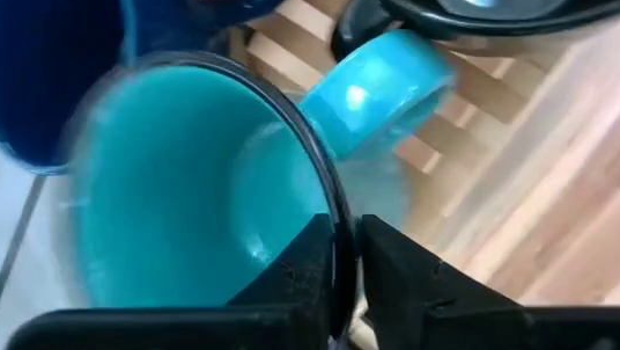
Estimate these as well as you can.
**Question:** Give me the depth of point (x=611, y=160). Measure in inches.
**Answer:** roughly 12.0 inches

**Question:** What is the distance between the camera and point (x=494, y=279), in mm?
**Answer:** roughly 350 millimetres

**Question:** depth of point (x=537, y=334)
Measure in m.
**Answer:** roughly 0.036 metres

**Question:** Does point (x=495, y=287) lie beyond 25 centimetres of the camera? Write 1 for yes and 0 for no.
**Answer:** 1

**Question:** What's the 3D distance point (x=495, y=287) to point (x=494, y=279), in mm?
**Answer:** roughly 8 millimetres

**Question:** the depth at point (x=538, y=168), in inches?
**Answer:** roughly 12.9 inches

